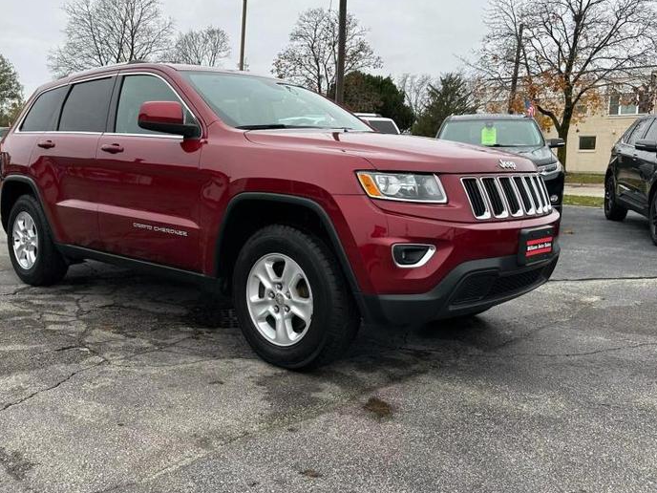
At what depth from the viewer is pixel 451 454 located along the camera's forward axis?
280 centimetres

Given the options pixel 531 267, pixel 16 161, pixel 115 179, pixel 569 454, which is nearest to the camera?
pixel 569 454

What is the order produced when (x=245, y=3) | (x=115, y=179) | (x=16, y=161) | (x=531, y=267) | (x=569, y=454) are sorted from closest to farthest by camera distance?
(x=569, y=454), (x=531, y=267), (x=115, y=179), (x=16, y=161), (x=245, y=3)

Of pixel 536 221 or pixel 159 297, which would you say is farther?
pixel 159 297

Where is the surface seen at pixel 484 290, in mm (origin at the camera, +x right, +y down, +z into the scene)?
(786, 223, 3474)

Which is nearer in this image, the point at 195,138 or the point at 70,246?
the point at 195,138

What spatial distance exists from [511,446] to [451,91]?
178ft

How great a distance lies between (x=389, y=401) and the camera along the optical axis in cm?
332

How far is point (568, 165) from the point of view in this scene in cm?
4793

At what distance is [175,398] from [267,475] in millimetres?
870

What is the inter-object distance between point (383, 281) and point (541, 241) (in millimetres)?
1048

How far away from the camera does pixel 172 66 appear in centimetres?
449

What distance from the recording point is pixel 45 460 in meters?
2.62

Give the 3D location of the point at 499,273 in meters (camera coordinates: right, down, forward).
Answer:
(0.86, 0.14, 3.45)

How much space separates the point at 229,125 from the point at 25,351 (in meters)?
1.80

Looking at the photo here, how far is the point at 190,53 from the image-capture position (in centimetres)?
4745

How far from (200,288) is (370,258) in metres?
1.35

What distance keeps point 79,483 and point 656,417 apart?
2567mm

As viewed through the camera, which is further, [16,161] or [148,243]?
[16,161]

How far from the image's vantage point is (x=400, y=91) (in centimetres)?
6281

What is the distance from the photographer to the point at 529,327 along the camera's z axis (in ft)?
15.6

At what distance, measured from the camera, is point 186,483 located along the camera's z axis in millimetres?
2489

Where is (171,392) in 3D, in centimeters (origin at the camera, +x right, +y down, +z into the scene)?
(-79, 73, 334)
